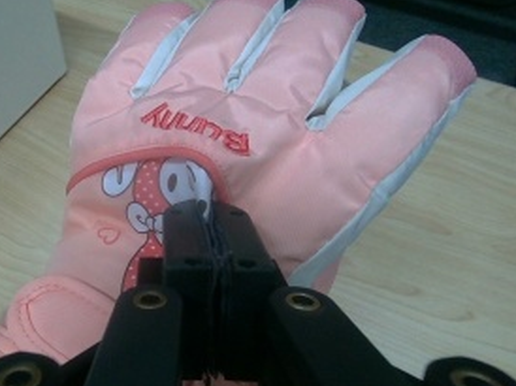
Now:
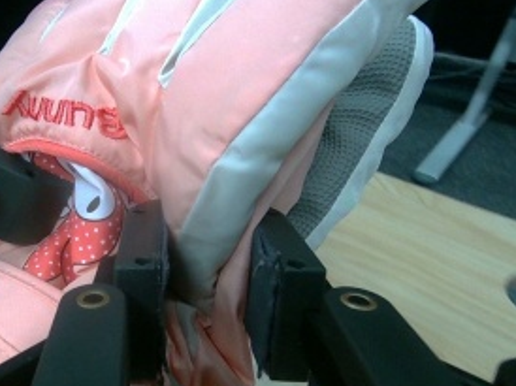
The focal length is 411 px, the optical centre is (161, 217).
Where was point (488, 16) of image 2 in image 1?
out of view
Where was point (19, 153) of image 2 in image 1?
moved
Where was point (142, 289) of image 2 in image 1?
on the gripper
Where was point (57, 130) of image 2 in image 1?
moved
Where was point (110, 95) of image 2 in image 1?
moved
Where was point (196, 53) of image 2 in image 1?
moved
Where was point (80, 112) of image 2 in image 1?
moved
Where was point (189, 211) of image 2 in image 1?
moved
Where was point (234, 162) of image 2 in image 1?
moved
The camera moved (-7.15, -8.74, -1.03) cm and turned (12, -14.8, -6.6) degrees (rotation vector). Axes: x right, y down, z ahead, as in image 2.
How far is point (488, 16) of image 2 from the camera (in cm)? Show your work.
In image 1: out of view, so can't triangulate
Depth ≈ 144.4 cm
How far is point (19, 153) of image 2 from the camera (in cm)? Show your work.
In image 1: it moved, so can't triangulate
Depth ≈ 9.9 cm
